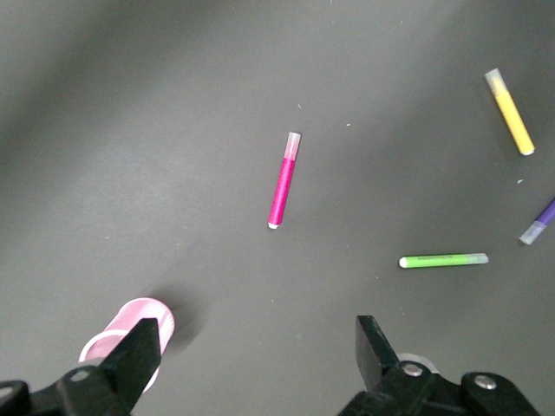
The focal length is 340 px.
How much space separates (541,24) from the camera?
0.46 metres

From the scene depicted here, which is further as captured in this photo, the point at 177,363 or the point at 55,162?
the point at 177,363

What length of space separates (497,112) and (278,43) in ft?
1.07

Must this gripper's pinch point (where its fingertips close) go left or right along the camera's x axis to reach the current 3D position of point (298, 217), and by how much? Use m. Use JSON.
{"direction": "right", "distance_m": 0.037}

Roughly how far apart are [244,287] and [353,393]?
252mm

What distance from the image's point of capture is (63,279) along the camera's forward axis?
47.0cm

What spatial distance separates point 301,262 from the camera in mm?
492

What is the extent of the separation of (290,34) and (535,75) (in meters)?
0.35

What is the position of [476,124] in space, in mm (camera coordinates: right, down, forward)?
(282, -125, 478)

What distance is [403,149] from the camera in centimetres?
47.7

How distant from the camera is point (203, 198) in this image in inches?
18.36

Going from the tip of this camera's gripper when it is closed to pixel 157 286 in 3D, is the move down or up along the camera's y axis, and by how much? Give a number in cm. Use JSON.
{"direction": "down", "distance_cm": 4.5}

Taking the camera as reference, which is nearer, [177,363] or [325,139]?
[325,139]

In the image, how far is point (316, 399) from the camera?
53.3cm

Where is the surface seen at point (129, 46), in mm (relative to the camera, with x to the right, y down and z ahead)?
(-193, -212, 427)

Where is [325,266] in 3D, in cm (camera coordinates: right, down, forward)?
(6.7, 8.1, 49.6)

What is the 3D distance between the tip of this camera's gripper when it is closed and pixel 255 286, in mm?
333

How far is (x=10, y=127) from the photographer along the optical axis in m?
0.43

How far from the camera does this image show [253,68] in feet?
1.45

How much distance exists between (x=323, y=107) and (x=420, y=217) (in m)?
0.21

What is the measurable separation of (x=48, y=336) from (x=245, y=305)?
0.29m

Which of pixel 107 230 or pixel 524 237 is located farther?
pixel 524 237

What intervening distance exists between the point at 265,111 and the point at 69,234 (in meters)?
0.32

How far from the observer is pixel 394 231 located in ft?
1.63

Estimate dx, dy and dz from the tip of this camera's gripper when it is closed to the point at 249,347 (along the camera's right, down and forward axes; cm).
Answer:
(-3.7, 14.5, 34.5)
